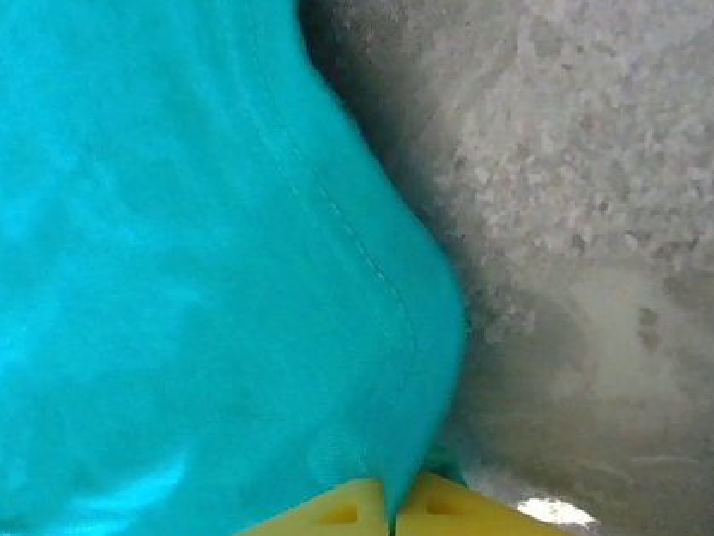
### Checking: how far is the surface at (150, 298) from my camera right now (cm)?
Its depth is about 13.9 centimeters.

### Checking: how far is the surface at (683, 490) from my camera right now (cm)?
Its depth is about 8.0 centimeters.

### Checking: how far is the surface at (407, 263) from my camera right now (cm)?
Its depth is about 9.5 centimeters.

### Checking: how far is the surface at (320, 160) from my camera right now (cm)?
Its depth is about 9.8 centimeters.

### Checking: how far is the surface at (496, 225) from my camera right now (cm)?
Its depth is about 8.6 centimeters.

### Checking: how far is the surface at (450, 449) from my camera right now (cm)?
Its depth is about 10.3 centimeters.

